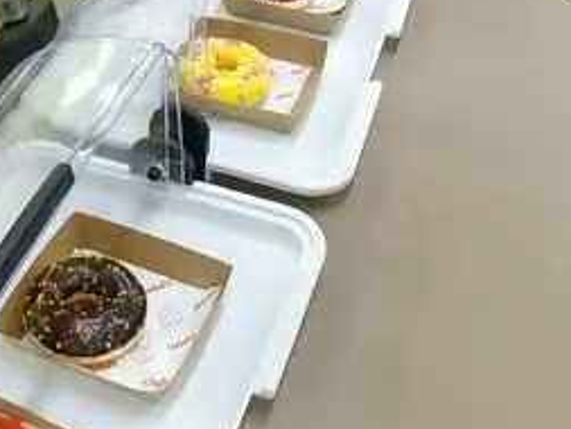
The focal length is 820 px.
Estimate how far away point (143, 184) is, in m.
0.696
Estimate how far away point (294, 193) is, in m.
0.696
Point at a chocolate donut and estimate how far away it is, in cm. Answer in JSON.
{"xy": [84, 310], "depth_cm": 60.6}
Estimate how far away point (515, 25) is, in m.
0.906
